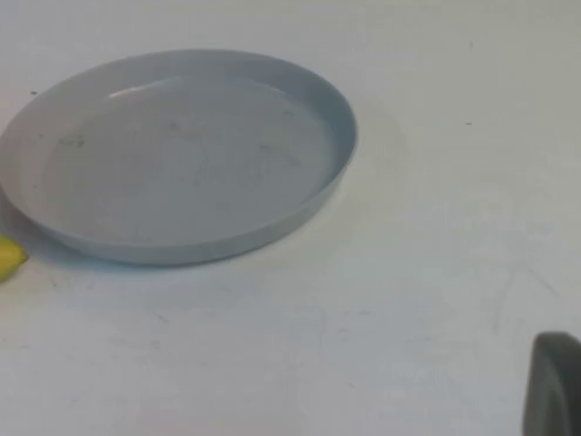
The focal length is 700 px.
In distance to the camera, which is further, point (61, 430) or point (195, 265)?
point (195, 265)

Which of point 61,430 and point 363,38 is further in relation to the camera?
point 363,38

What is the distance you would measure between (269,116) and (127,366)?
185 millimetres

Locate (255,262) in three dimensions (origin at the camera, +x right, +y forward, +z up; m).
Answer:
(-0.016, 0.321, -0.020)

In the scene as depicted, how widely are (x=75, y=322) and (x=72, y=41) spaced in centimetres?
26.0

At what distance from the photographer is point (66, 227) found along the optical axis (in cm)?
34.1

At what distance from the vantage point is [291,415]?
25.8cm

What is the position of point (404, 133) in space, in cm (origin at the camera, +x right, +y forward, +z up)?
(6.4, 40.0, 4.8)

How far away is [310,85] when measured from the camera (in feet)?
1.361

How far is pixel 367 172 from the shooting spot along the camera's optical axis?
373mm

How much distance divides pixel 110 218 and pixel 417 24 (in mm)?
277

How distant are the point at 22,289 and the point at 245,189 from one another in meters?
0.115

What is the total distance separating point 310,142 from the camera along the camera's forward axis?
0.390 meters

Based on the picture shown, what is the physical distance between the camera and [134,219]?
1.130ft

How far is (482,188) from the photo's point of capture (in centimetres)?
36.1

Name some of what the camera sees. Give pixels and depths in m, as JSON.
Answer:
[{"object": "grey plate", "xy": [177, 152], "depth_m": 0.388}]

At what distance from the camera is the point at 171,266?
32.1cm

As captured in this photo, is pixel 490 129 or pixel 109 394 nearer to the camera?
pixel 109 394
